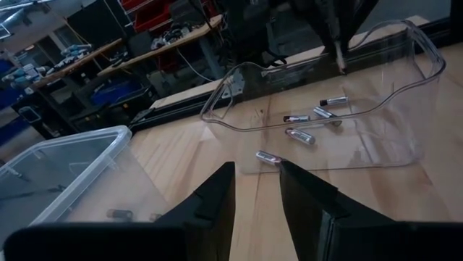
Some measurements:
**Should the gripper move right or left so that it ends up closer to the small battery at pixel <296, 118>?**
Right.

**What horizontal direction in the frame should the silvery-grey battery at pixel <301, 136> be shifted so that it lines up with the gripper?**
Left.

